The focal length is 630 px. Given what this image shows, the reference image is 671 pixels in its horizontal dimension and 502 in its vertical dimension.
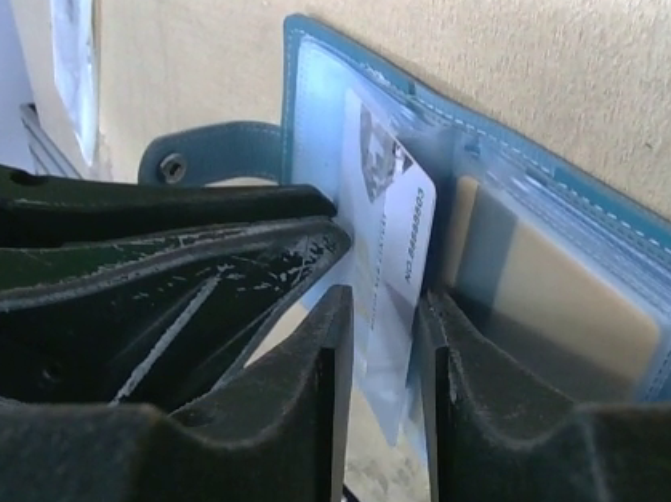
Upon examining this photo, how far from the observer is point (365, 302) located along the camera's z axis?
0.179 meters

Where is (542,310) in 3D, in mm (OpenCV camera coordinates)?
(42, 12, 124)

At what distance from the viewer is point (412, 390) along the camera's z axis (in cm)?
17.4

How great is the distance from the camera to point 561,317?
0.119m

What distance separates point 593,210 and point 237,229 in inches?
3.53

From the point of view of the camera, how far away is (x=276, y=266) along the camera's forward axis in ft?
0.552

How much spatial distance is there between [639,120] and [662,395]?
48mm

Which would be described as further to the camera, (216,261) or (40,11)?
(40,11)

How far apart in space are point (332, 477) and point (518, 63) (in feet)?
0.280

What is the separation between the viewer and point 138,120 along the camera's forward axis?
0.355 m

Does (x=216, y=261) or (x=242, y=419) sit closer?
(x=242, y=419)

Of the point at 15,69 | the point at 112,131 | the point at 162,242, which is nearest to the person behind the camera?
the point at 162,242

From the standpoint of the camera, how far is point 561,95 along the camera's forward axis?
11.6 centimetres

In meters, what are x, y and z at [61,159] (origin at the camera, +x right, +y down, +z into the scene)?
(-0.249, -0.085, 0.593)

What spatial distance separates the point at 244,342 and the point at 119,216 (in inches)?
1.84

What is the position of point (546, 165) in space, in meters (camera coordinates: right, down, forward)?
(0.042, -0.017, 0.121)

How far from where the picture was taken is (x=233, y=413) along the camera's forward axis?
0.253ft

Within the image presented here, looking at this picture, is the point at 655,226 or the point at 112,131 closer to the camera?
the point at 655,226

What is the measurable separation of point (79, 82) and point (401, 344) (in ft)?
1.103

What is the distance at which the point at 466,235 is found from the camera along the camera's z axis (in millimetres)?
139

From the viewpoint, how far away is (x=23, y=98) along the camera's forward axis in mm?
658

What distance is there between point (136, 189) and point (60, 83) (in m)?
0.356

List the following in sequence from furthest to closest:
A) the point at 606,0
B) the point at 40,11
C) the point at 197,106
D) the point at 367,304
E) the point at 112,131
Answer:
the point at 40,11, the point at 112,131, the point at 197,106, the point at 367,304, the point at 606,0
